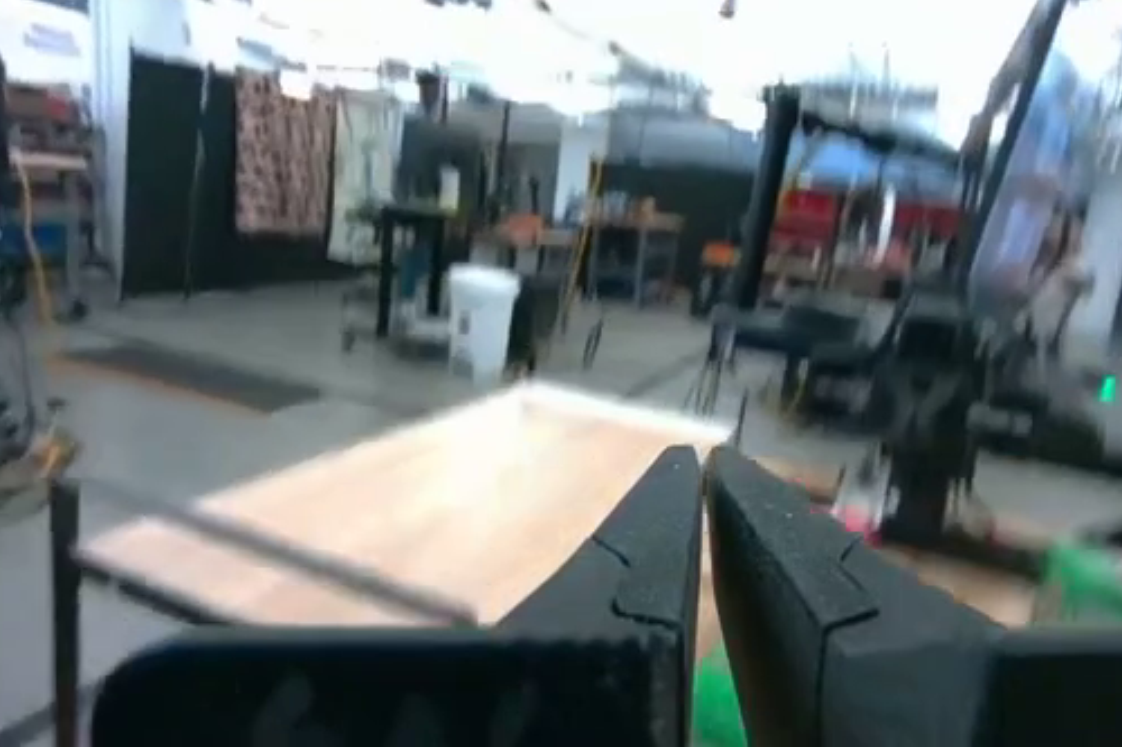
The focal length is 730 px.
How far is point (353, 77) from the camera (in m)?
5.549
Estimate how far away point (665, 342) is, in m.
5.538
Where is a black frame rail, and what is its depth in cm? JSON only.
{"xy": [79, 566], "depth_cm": 31.5}
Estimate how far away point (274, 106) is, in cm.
543.8
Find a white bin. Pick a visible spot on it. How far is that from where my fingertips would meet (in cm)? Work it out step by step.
Where the fingertips would meet: at (704, 477), depth ≈ 11.0 cm
White bin: at (483, 286), depth ≈ 424.4 cm
Ahead = object depth − fingertip depth = 424.4 − 11.0 = 413.4 cm
Right of the fingertips ≈ -90.5 cm
Down from the fingertips ≈ -39.3 cm
Straight-line distance = √(ahead² + right² + down²) = √(413.4² + (-90.5)² + (-39.3)²) = 425.0 cm
